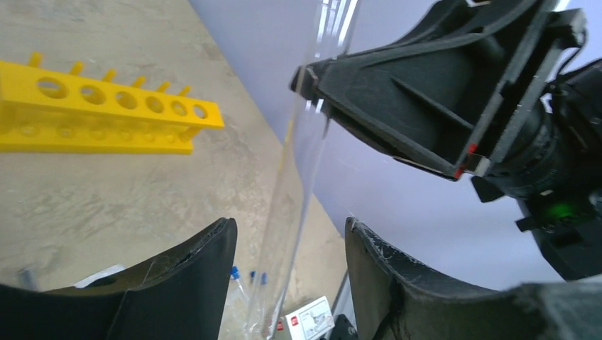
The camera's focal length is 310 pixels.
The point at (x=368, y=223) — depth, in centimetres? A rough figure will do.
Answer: It's about 71 cm away.
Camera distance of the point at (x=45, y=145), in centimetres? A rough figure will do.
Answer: I'd say 32 cm.
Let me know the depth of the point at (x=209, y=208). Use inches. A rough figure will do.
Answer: Somewhere near 18 in.
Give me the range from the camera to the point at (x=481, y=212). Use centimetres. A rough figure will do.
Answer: I'd estimate 60 cm.
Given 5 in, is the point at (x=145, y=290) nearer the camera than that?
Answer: Yes.
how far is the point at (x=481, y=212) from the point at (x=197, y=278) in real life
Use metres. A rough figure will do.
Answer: 0.64 m or so.
